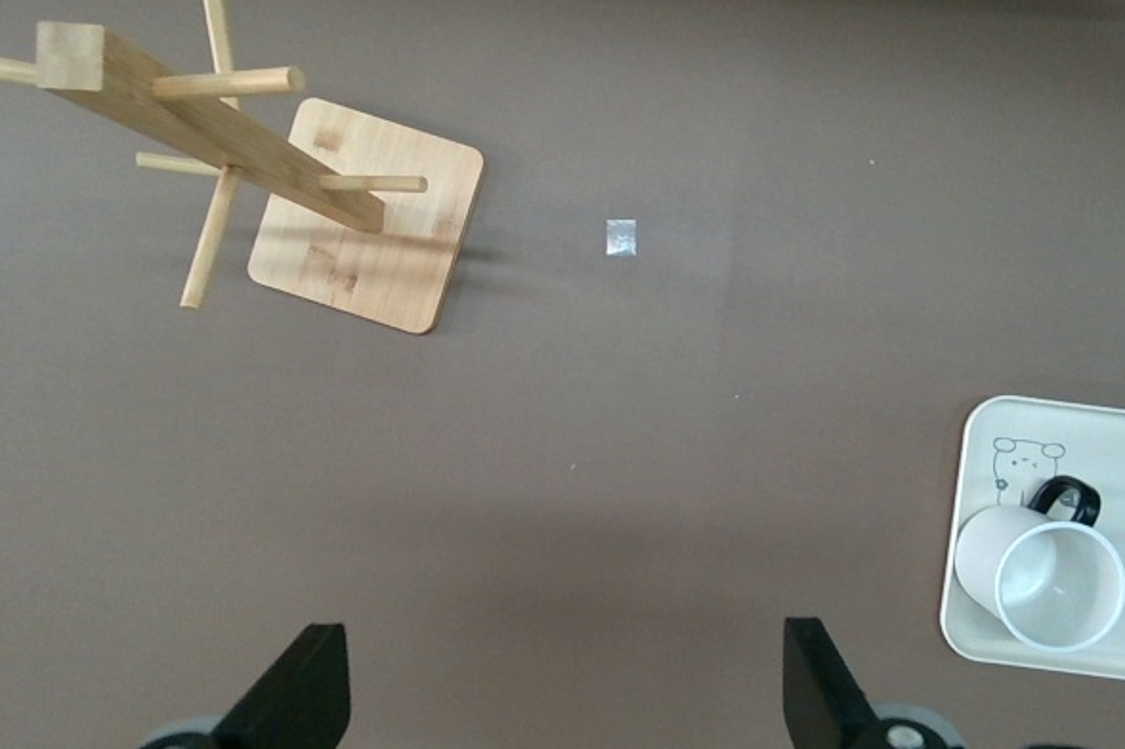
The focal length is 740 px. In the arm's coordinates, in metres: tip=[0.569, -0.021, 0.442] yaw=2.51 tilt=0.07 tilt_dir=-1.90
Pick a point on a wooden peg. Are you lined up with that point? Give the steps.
Wooden peg: at (277, 81)
Where the gripper would land: (618, 423)
Gap right in the image: about -0.119 m
Gap up in the image: about 0.168 m
Image right, in the arm's axes = (cos(yaw), sin(yaw)) = (cos(2.51), sin(2.51)) = (-0.807, 0.590)
Image up, in the arm's axes = (-sin(yaw), cos(yaw)) = (-0.590, -0.807)
Move = gap right * image right + gap up * image up = -0.119 * (-0.807, 0.590) + 0.168 * (-0.590, -0.807) = (-0.003, -0.206) m
New position = tip + move = (0.569, -0.021) + (-0.003, -0.206) = (0.566, -0.227) m
Distance to move = sqrt((-0.003)^2 + (-0.206)^2) = 0.206 m
Lined up (within 0.02 m)? 0.206 >= 0.02, so no
